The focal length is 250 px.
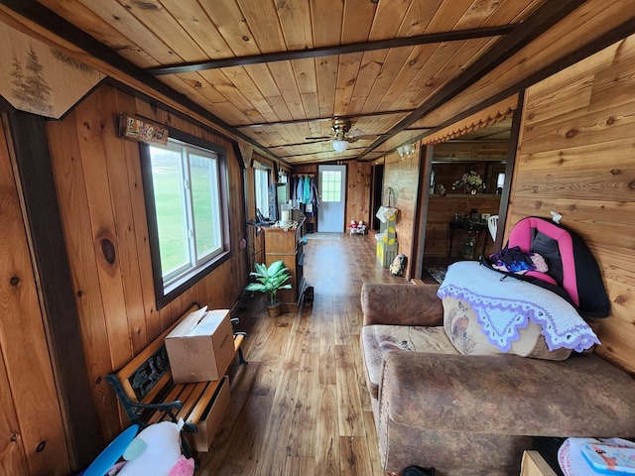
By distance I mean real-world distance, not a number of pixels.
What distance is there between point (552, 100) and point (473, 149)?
3.07 meters

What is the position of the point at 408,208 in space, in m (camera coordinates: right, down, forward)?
(1.41, -0.46, 3.93)

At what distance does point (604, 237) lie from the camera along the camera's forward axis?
3.45ft

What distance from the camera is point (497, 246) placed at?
186 cm

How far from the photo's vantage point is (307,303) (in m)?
3.14

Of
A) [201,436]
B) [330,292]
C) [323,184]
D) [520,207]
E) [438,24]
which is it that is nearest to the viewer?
[438,24]

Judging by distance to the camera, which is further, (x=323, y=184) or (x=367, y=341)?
(x=323, y=184)

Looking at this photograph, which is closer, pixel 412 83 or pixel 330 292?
pixel 412 83

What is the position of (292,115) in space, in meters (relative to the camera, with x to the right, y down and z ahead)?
(-0.23, -1.13, 2.32)

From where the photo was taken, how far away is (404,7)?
96 centimetres

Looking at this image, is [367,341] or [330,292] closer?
[367,341]

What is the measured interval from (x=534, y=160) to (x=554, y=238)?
0.54 metres

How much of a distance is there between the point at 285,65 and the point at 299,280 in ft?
7.95

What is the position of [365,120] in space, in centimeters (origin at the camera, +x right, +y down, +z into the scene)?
(53, -129, 277)

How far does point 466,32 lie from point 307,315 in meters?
2.67

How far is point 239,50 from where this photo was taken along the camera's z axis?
46.4 inches

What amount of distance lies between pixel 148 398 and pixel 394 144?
4324 millimetres

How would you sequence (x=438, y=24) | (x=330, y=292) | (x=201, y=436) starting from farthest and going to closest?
(x=330, y=292) → (x=201, y=436) → (x=438, y=24)

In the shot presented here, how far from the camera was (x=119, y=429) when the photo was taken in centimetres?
126

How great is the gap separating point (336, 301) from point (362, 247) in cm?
292

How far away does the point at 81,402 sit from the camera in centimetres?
104

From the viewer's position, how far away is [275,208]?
203 inches

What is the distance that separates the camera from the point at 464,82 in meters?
1.60
